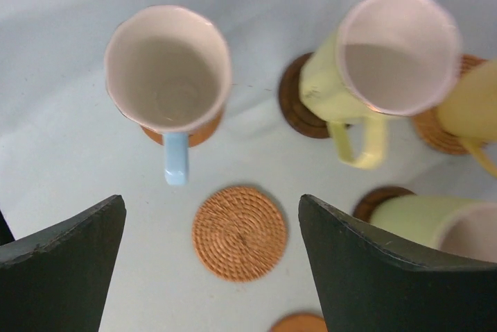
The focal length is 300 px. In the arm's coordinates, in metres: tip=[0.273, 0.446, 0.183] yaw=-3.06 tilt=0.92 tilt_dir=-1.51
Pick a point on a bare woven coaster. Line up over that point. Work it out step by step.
Bare woven coaster: at (239, 233)
Spot straight below the gripper: (208, 188)
Offset right in the picture ≈ 0.032 m
Offset up in the picture ≈ -0.046 m
Picture right, in the arm's axes = (cos(yaw), sin(yaw)) = (cos(-3.06), sin(-3.06)) = (-0.997, -0.082)
Picture up, in the arm's axes = (-sin(yaw), cos(yaw)) = (0.082, -0.997)
Move = offset right × picture right + offset up × picture up = 0.032 × (-0.997, -0.082) + (-0.046) × (0.082, -0.997) = (-0.036, 0.043) m
Goal = tip + move = (0.273, 0.446) + (-0.036, 0.043) = (0.237, 0.489) m
Length of the move = √((-0.036)² + 0.043²) = 0.056 m
Already lined up (within 0.02 m)? 0.056 ≥ 0.02, so no
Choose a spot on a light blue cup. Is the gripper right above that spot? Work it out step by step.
Light blue cup: at (167, 68)
Spot straight below the gripper: (208, 188)
Offset right in the picture ≈ -0.038 m
Offset up in the picture ≈ 0.110 m
Picture right, in the arm's axes = (cos(yaw), sin(yaw)) = (cos(-3.06), sin(-3.06)) = (-0.997, -0.082)
Picture up, in the arm's axes = (-sin(yaw), cos(yaw)) = (0.082, -0.997)
Move = offset right × picture right + offset up × picture up = -0.038 × (-0.997, -0.082) + 0.110 × (0.082, -0.997) = (0.047, -0.107) m
Goal = tip + move = (0.273, 0.446) + (0.047, -0.107) = (0.320, 0.339) m
Length of the move = √(0.047² + (-0.107)²) = 0.117 m
Lined up (within 0.02 m)? 0.117 ≥ 0.02, so no
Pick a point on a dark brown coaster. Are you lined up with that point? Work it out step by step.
Dark brown coaster: at (294, 96)
Spot straight below the gripper: (208, 188)
Offset right in the picture ≈ 0.088 m
Offset up in the picture ≈ 0.094 m
Picture right, in the arm's axes = (cos(yaw), sin(yaw)) = (cos(-3.06), sin(-3.06)) = (-0.997, -0.082)
Picture up, in the arm's axes = (-sin(yaw), cos(yaw)) = (0.082, -0.997)
Move = offset right × picture right + offset up × picture up = 0.088 × (-0.997, -0.082) + 0.094 × (0.082, -0.997) = (-0.080, -0.101) m
Goal = tip + move = (0.273, 0.446) + (-0.080, -0.101) = (0.193, 0.345) m
Length of the move = √((-0.080)² + (-0.101)²) = 0.129 m
Lined up (within 0.02 m)? 0.129 ≥ 0.02, so no
